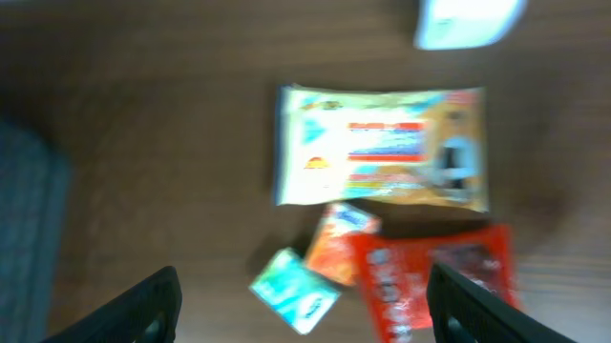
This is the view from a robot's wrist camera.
Q: how far to the red snack packet seen at (393, 261) from the fingertips
Answer in cm.
A: Around 23.1 cm
